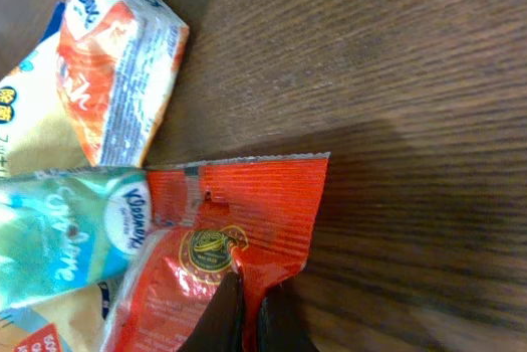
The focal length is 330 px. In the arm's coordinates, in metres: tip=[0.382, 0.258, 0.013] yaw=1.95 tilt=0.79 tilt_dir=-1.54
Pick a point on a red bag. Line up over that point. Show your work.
Red bag: pixel (235, 206)
Spot straight below the gripper: (295, 262)
Error right in the image ≈ -0.017 m
Error up in the image ≈ 0.019 m
Image right, in the arm's axes = (cos(yaw), sin(yaw)) = (cos(1.95), sin(1.95)) = (-0.370, 0.929)
Image up, in the arm's axes = (-sin(yaw), cos(yaw)) = (-0.929, -0.370)
Move = error right · image right + error up · image up = -0.017 · (-0.370, 0.929) + 0.019 · (-0.929, -0.370) = (-0.011, -0.023) m
New position = tip + move = (0.382, 0.258) + (-0.011, -0.023) = (0.371, 0.235) m
Length of the move = √((-0.011)² + (-0.023)²) = 0.025 m
Lined up before moving (within 0.02 m)? 0.025 ≥ 0.02, so no
